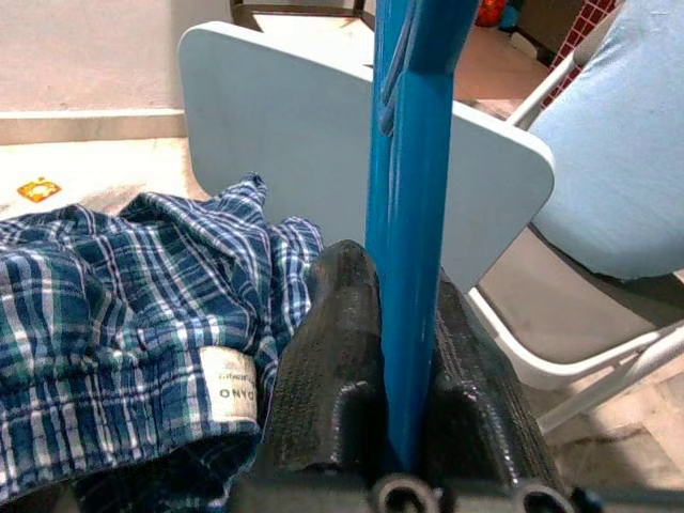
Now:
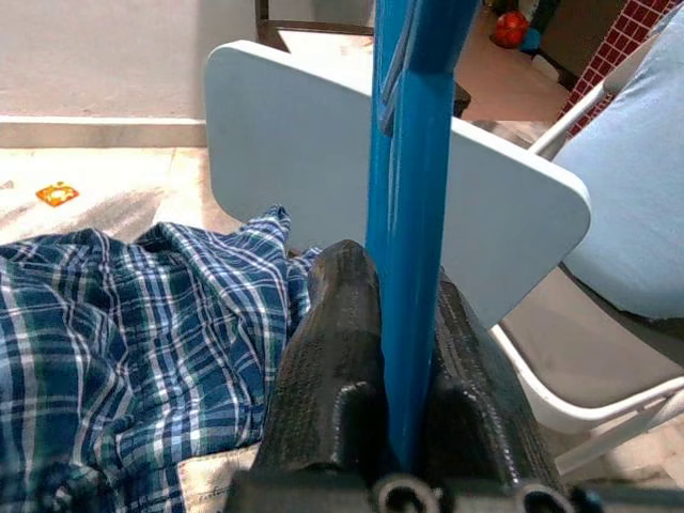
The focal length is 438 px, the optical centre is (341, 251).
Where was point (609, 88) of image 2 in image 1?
[578, 58]
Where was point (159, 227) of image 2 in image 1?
[141, 197]
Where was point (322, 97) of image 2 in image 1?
[294, 74]
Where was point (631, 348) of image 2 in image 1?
[604, 308]
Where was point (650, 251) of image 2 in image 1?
[619, 214]
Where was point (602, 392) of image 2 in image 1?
[577, 348]
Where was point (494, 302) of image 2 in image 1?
[470, 266]
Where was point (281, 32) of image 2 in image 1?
[256, 16]
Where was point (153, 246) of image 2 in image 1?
[136, 217]
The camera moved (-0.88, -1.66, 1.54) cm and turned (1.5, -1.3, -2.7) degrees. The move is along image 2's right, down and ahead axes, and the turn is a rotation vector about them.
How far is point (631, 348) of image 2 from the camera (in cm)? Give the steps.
In image 1: (604, 308)
Lens distortion: small
With the camera's turn undone = (604, 308) rotated by (-1.5, 1.3, 2.7) degrees = (616, 333)
Disparity in x = 616 - 631 = -15 px
Pixels from centre = 616 - 341 = 275 px
Depth = (focal length * move right - pixels from centre * move ahead) / disparity = (438 * (-0.88) - 275 * 1.54) / (-15) = (-385.44 - 423.5) / (-15) = -808.94 / (-15) = 53.9 cm
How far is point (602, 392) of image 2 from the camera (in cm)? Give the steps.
In image 1: (577, 348)
Lens distortion: small
With the camera's turn undone = (577, 348) rotated by (-1.5, 1.3, 2.7) degrees = (586, 373)
Disparity in y = 373 - 392 = -19 px
Pixels from centre = 373 - 251 = 122 px
Depth = (focal length * move down - pixels from centre * move ahead) / disparity = (438 * (-1.66) - 122 * 1.54) / (-19) = (-727.08 - 187.88) / (-19) = -914.96 / (-19) = 48.2 cm
